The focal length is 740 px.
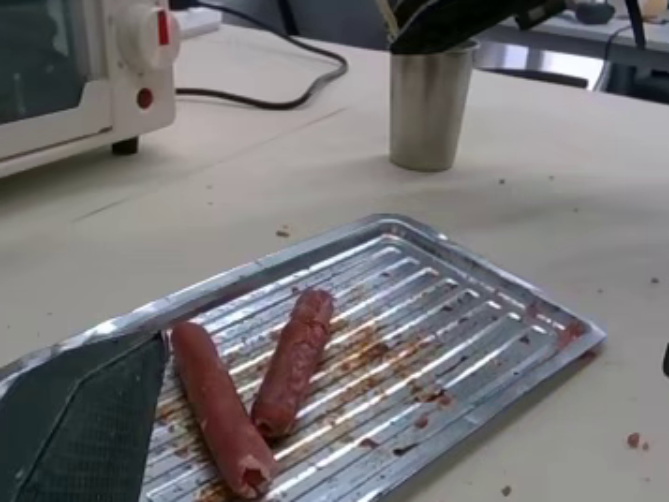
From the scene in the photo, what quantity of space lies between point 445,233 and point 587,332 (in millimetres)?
121

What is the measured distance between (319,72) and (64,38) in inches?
15.07

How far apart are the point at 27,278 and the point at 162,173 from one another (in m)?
0.15

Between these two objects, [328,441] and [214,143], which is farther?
[214,143]

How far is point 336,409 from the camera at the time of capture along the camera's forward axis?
268 mm

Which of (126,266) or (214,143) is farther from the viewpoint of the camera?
(214,143)

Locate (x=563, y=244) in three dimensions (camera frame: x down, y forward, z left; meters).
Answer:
(-0.003, 0.421, -0.130)

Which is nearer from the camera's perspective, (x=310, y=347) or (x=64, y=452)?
(x=64, y=452)

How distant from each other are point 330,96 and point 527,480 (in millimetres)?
503

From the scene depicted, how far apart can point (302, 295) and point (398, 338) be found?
4.6cm

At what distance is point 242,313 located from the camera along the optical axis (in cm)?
32.5

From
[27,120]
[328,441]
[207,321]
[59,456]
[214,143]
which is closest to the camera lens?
[59,456]

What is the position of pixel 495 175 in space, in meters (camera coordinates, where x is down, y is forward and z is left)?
(-0.053, 0.525, -0.112)

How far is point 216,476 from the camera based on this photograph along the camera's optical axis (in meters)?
0.24

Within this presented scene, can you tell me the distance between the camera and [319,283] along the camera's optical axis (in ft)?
1.17

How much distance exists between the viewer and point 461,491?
23.3 centimetres

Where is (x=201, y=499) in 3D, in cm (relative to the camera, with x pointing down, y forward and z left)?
(7.8, 22.5, 4.3)

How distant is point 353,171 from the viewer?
0.51m

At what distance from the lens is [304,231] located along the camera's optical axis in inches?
16.29

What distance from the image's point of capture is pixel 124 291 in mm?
339

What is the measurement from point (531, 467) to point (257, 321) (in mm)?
133

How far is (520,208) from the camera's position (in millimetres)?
467

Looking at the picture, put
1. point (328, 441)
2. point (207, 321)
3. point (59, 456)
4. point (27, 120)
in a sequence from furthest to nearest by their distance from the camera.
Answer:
point (27, 120) → point (207, 321) → point (328, 441) → point (59, 456)
